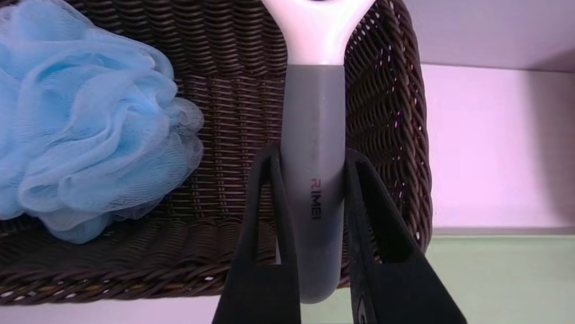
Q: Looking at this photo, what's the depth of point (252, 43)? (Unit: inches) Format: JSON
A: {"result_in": 10.9}
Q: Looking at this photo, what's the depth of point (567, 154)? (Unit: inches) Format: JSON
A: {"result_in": 13.5}
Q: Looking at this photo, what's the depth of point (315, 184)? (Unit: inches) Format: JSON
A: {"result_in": 4.3}
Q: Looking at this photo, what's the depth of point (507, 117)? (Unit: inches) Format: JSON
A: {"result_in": 13.7}
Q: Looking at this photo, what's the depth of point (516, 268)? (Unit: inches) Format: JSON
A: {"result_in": 12.1}
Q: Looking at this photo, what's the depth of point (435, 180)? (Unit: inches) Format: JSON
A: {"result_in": 12.7}
